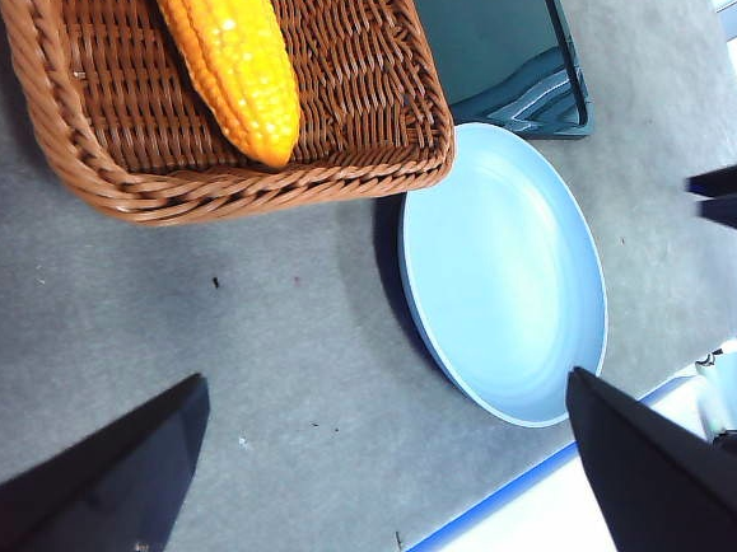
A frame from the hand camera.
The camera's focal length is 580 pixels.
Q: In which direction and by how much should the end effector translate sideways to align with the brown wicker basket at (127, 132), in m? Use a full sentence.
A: With respect to the gripper tips, the lateral displacement of the brown wicker basket at (127, 132) is 0.116 meters to the left.
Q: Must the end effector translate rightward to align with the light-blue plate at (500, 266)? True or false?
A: True
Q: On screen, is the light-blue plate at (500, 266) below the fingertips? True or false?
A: False.
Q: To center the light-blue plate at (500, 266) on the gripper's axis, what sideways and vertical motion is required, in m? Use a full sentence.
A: In the gripper frame, pointing the fingers straight at the light-blue plate at (500, 266) calls for a shift of 0.078 meters to the right and 0.085 meters down.
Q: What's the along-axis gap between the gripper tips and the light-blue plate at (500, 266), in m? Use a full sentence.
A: The fingertips would come level with the light-blue plate at (500, 266) after a forward move of 0.274 meters.
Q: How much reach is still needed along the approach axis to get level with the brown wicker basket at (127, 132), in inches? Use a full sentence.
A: The fingertips would come level with the brown wicker basket at (127, 132) after a forward move of 5.9 inches.
